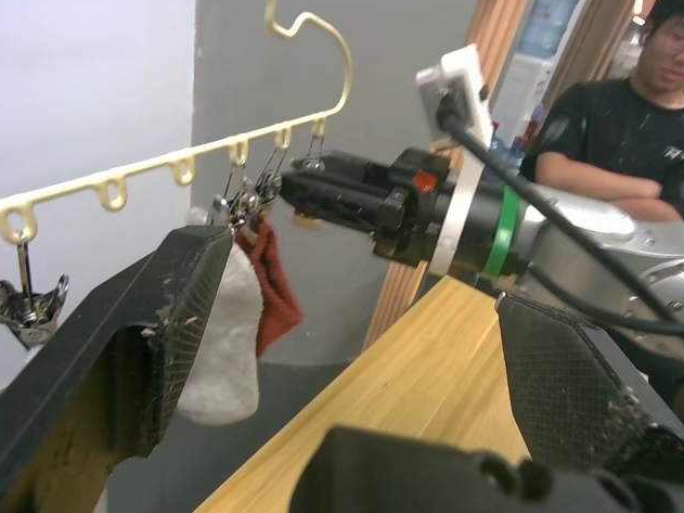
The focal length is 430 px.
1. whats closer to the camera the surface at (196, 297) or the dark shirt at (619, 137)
Looks like the surface at (196, 297).
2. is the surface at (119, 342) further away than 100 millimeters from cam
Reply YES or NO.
NO
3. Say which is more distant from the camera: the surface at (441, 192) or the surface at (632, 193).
The surface at (632, 193) is further.
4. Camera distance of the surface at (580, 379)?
Somewhere near 74 millimeters.
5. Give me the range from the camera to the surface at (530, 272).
Looks like 221 millimeters.
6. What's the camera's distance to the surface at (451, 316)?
I'd estimate 521 millimeters.
